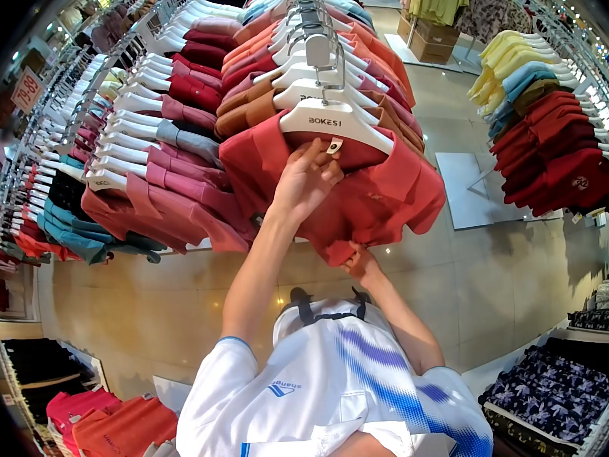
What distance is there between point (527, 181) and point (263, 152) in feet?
3.830

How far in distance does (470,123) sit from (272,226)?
2.596 meters

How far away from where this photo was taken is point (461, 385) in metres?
0.245

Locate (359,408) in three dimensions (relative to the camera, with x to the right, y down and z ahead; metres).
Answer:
(0.060, 0.209, 0.207)

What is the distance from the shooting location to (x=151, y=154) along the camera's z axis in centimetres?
32.8

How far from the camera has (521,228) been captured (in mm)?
1565

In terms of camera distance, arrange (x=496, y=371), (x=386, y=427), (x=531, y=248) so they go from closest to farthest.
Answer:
(x=386, y=427)
(x=496, y=371)
(x=531, y=248)

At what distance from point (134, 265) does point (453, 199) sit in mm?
2504

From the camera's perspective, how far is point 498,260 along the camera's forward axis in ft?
4.824

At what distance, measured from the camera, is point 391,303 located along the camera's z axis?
0.455 metres

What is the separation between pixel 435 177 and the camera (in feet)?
0.980

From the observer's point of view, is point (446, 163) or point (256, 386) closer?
point (256, 386)

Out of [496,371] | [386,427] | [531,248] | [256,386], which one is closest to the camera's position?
[386,427]

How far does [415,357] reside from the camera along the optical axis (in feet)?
1.276

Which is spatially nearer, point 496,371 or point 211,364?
point 211,364

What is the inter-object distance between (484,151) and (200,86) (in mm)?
2402

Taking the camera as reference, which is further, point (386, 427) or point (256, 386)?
point (256, 386)

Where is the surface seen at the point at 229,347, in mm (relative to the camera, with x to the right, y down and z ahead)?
(-114, 175, 303)

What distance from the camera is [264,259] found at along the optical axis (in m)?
0.354

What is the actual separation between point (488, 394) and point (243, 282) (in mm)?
1495

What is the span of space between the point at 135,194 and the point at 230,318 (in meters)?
0.266

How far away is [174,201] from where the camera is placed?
1.124 feet

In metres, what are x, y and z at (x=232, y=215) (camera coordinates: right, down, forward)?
(-0.154, -0.027, 0.482)
